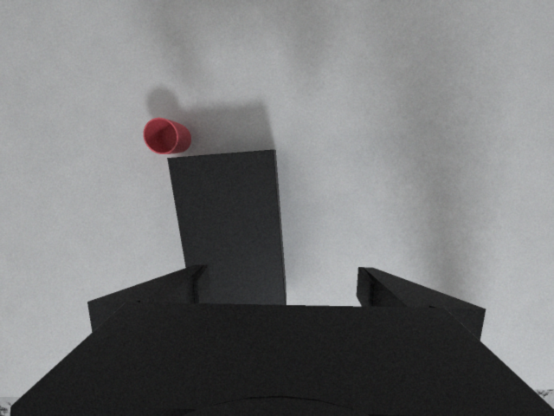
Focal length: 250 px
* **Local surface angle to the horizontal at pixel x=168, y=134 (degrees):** 0°
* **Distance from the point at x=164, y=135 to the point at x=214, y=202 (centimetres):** 10.1 centimeters
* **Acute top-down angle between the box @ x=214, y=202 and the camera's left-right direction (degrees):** 86°
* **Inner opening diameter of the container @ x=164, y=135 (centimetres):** 3.0 centimeters
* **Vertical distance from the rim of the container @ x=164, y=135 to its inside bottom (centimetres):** 3.2 centimeters
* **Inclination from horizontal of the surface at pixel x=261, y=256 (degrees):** 0°
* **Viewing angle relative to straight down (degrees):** 13°
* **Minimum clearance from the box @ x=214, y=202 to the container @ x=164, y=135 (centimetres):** 0.6 centimeters
